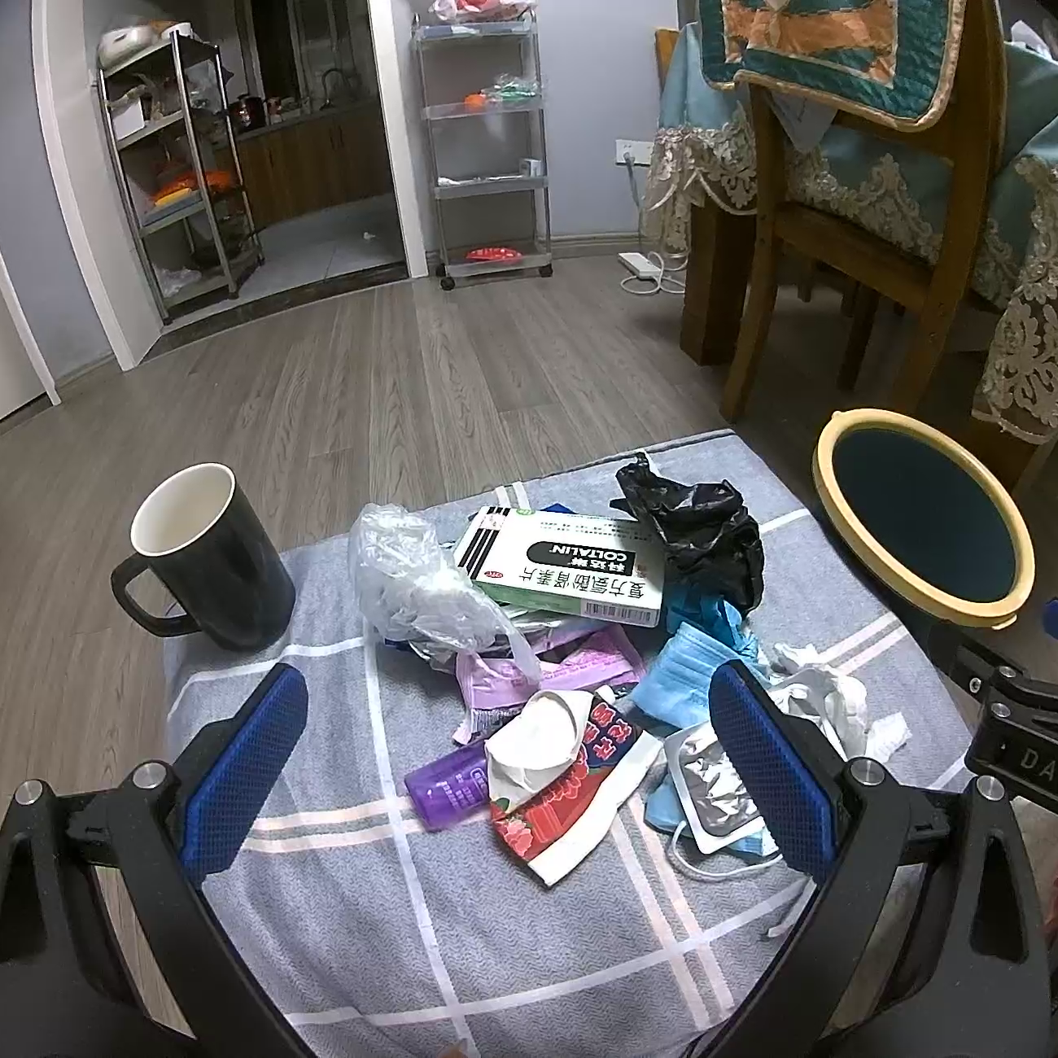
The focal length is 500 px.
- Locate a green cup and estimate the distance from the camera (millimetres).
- Not in view
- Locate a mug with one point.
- (209, 558)
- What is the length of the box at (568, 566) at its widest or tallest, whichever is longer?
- 129 mm
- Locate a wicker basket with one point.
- Wicker basket not visible
